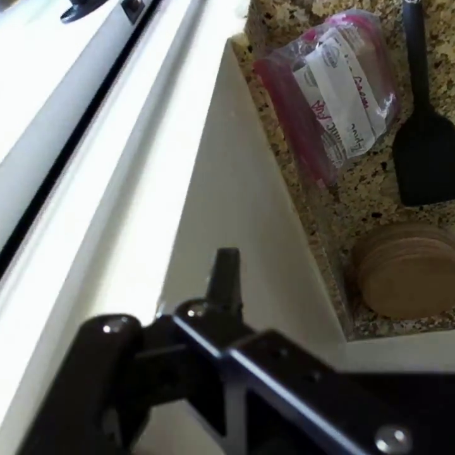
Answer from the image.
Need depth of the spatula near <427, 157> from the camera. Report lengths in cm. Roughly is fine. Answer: Its depth is about 68 cm.
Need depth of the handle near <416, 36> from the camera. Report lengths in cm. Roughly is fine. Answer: Its depth is about 55 cm.
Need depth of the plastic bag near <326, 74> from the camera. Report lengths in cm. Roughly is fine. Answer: Its depth is about 52 cm.
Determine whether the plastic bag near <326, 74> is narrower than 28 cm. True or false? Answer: true
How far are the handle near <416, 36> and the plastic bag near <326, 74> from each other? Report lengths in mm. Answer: 128 mm or so.
